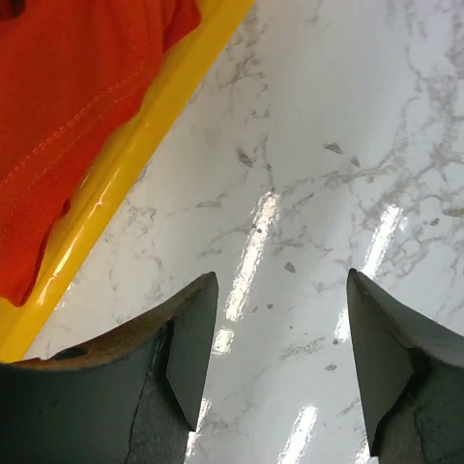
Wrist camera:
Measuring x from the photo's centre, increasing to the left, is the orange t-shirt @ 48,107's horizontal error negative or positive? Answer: positive
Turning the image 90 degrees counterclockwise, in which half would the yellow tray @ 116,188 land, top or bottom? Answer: bottom
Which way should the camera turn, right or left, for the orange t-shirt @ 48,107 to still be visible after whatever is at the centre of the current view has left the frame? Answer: left
